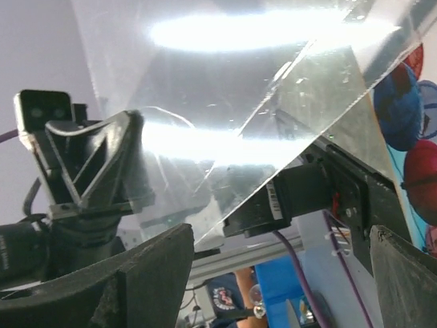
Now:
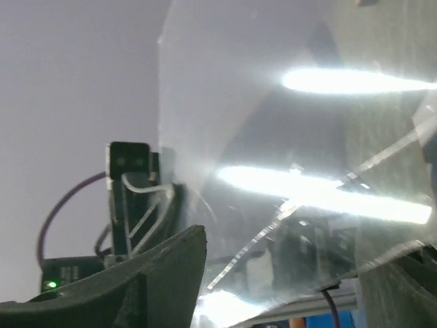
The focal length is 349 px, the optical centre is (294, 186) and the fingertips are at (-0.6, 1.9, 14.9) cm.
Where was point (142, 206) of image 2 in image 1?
[79, 153]
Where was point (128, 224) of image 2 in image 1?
[67, 172]
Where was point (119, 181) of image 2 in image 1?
[42, 131]
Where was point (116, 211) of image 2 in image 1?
[47, 161]
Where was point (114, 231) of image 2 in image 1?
[48, 183]
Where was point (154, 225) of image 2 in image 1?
[102, 168]
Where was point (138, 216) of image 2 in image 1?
[78, 162]
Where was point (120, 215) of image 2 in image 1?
[54, 164]
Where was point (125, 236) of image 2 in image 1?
[66, 185]
